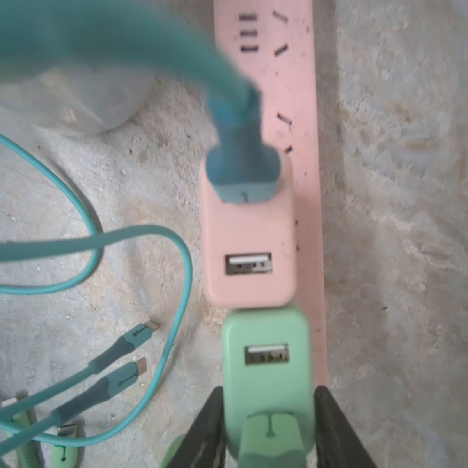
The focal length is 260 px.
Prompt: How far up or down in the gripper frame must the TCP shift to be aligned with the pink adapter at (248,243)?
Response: Up 6 cm

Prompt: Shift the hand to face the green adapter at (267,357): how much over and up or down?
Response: Left 0 cm / up 3 cm

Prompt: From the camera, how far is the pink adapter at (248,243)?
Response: 7 cm

